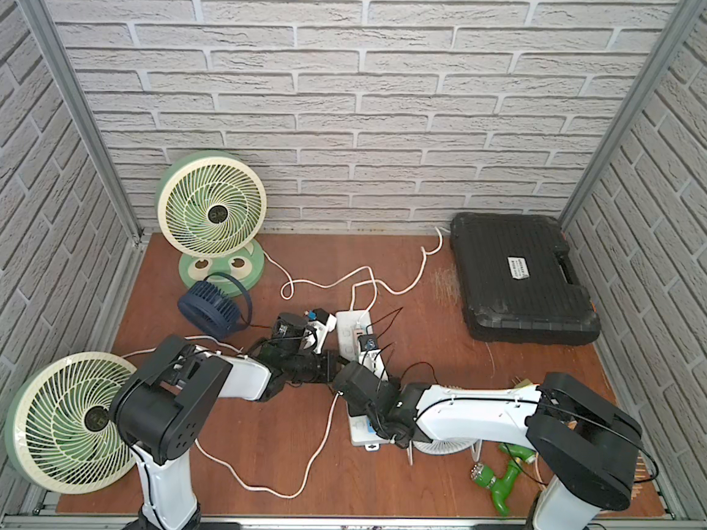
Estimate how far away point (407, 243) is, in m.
1.217
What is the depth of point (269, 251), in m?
1.179
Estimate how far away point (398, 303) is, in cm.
108.0
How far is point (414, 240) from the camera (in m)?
1.221
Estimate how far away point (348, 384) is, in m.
0.689
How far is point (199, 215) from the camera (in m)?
0.920
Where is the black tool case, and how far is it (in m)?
(519, 282), 1.043 m
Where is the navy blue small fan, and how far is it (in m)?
(209, 310), 0.923 m
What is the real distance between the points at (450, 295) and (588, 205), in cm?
43.4
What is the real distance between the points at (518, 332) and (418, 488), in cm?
39.5
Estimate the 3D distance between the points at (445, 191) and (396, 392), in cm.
64.3
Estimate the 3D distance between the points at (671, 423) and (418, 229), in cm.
70.8
